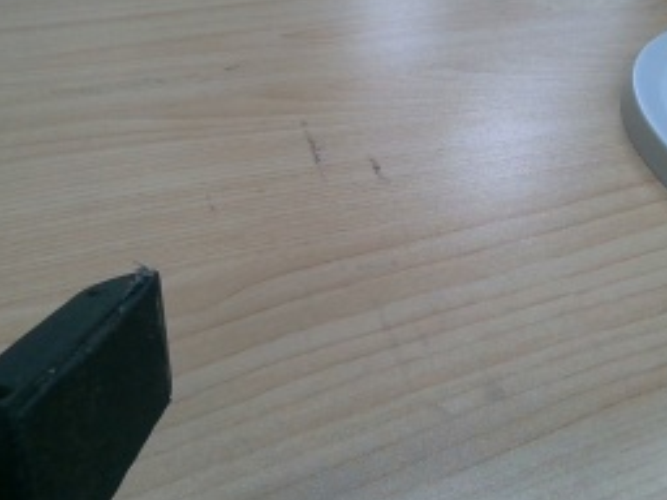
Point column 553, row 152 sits 8.9 inches from the camera.
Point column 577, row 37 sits 11.8 inches from the camera.
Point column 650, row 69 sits 9.9 inches from the camera.
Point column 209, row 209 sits 8.0 inches from the camera.
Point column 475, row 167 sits 8.7 inches from the camera.
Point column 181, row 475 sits 5.4 inches from the camera.
